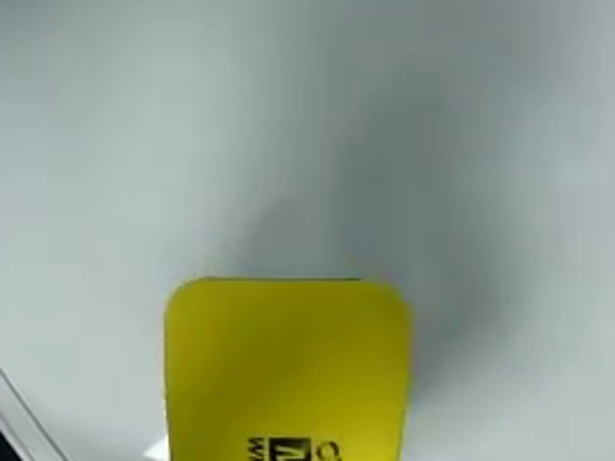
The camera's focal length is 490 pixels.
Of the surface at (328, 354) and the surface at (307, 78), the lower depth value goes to the surface at (328, 354).
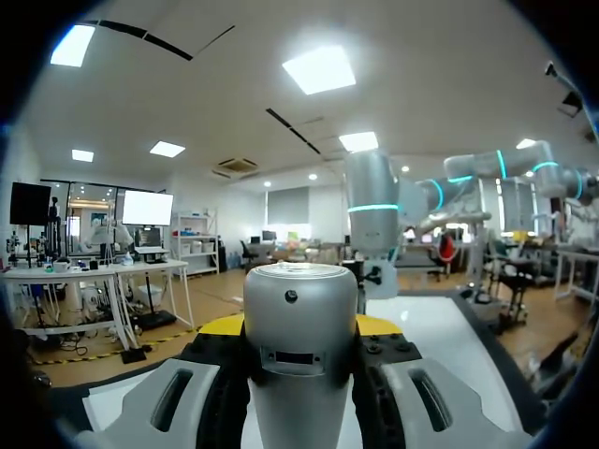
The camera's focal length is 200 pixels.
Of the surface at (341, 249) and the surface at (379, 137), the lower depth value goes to the surface at (379, 137).
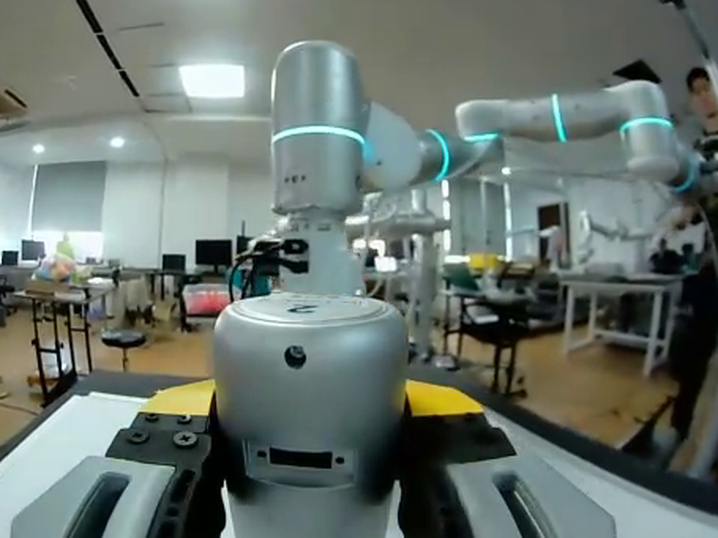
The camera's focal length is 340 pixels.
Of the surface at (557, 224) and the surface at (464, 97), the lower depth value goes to the surface at (464, 97).
